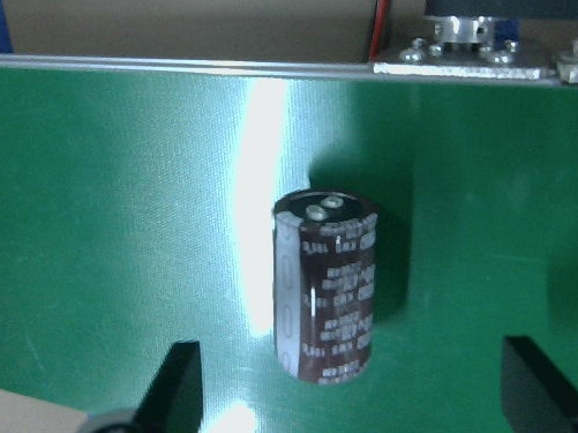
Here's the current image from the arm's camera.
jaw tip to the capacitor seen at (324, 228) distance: 4 cm.
